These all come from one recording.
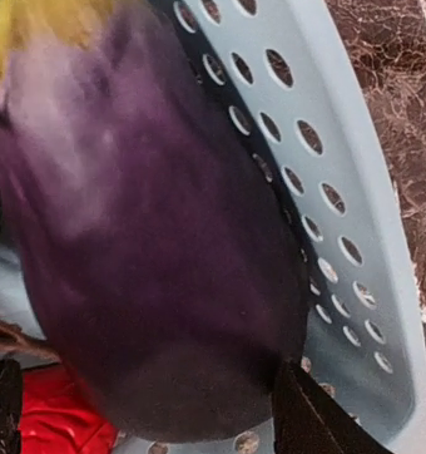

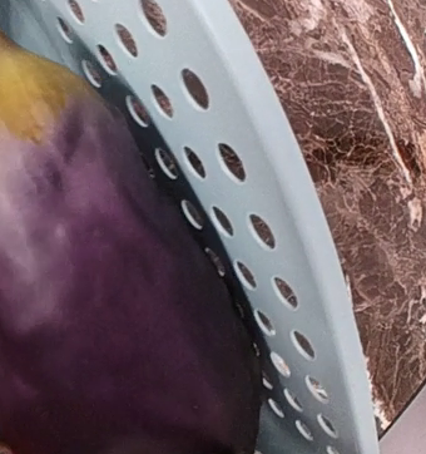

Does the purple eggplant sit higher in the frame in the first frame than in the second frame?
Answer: yes
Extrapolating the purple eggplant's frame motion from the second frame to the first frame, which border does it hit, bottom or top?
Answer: top
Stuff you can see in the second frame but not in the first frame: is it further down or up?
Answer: up
